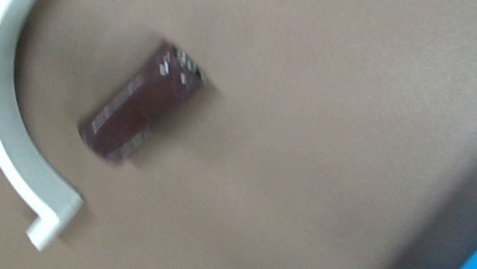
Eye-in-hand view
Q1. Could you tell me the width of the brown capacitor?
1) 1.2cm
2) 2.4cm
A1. 2

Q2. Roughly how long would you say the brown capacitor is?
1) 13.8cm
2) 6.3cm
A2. 2

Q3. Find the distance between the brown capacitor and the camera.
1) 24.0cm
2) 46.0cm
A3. 1

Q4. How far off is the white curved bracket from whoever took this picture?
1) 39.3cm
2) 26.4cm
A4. 2

